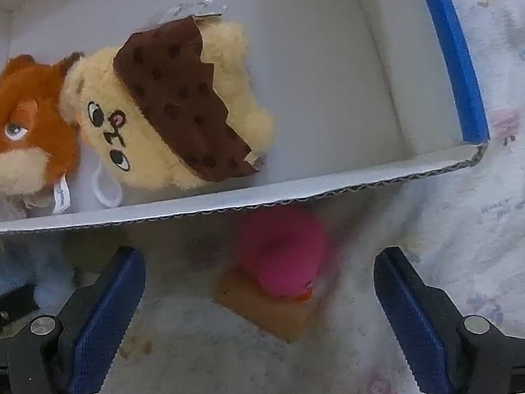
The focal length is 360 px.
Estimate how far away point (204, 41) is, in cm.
15.5
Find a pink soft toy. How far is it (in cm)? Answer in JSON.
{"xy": [282, 242], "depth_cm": 16.6}
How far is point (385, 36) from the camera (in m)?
0.18
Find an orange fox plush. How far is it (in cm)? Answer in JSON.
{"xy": [20, 146], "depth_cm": 20.8}
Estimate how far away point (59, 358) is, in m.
0.06
